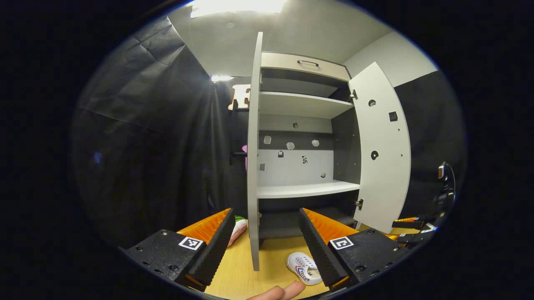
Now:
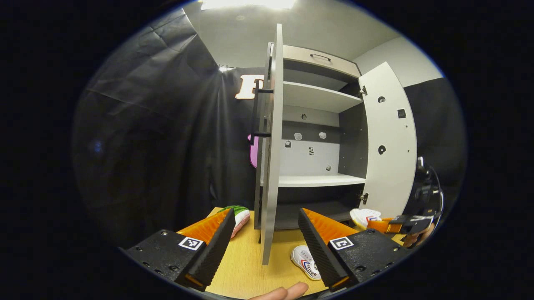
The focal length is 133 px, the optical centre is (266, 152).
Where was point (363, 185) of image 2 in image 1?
[357, 191]
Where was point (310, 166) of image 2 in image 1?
[304, 175]
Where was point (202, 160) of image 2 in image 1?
[199, 171]
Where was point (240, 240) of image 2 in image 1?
[237, 248]
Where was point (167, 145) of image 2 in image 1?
[163, 159]
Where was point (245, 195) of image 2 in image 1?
[243, 204]
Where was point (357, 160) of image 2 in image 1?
[351, 166]
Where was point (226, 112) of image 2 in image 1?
[220, 124]
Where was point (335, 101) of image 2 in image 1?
[325, 107]
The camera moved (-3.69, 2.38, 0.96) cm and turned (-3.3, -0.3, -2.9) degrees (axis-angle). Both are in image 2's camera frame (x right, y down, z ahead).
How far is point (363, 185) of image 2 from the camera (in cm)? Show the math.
Same point in image 1: (357, 191)
Lens distortion: too large to triangulate
Estimated depth ≈ 48.1 cm
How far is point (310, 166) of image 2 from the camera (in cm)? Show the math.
Same point in image 1: (304, 175)
Lens distortion: small
Corrected for the turn = (304, 175) rotated by (3.3, 0.3, 2.9) degrees = (303, 169)
Parallax in x = 303 - 310 = -7 px, too small to triangulate
Estimated depth ≈ 75.3 cm
